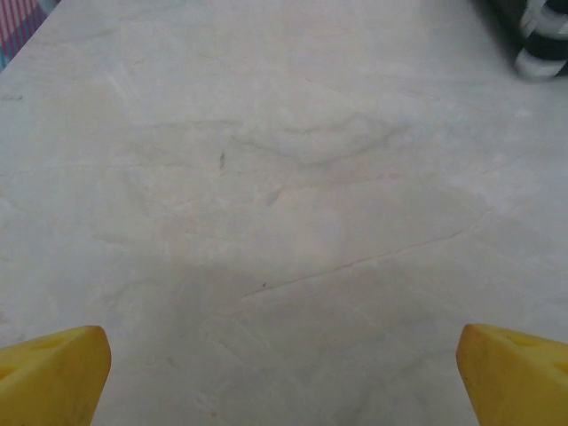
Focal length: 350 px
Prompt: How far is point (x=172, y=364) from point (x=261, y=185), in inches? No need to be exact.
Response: roughly 4 inches

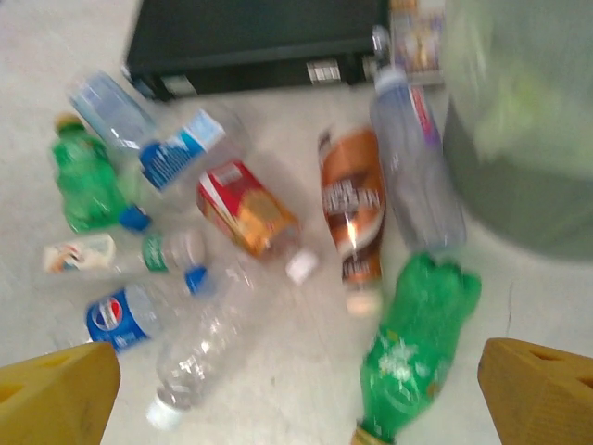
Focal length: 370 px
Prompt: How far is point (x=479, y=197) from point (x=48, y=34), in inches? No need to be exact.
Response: roughly 26 inches

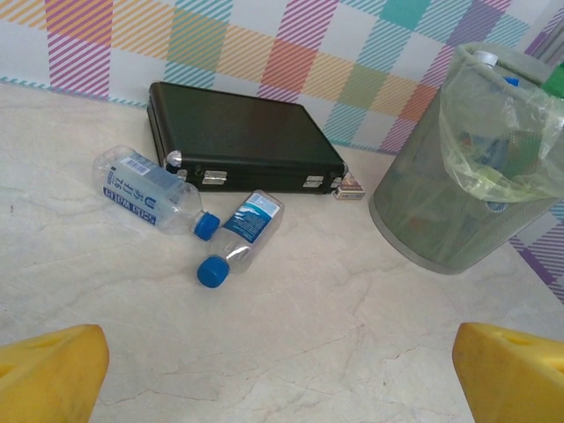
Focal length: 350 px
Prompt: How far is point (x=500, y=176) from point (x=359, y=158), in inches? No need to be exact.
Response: roughly 14 inches

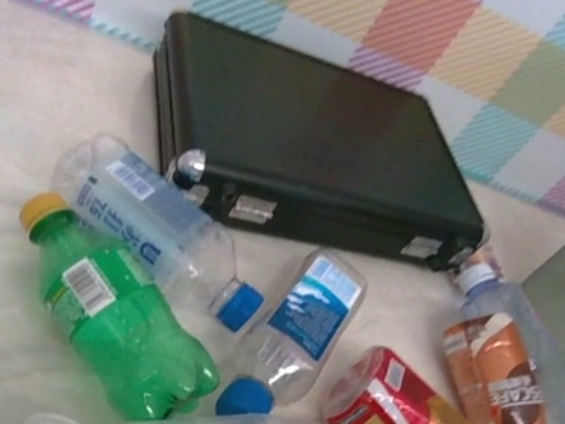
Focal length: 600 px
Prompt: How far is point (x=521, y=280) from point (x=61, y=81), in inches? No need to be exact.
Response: roughly 20 inches

